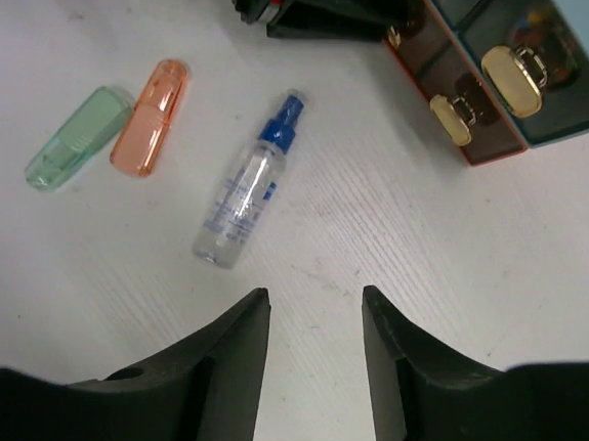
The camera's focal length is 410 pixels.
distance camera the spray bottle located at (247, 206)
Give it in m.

Around 0.268 m.

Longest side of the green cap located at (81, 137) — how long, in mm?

It measures roughly 91 mm.

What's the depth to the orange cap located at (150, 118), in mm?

Around 274 mm.

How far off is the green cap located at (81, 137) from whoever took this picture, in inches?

The camera is 10.6 in from the green cap located at (81, 137).

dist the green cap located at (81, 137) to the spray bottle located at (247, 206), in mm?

I get 122 mm.

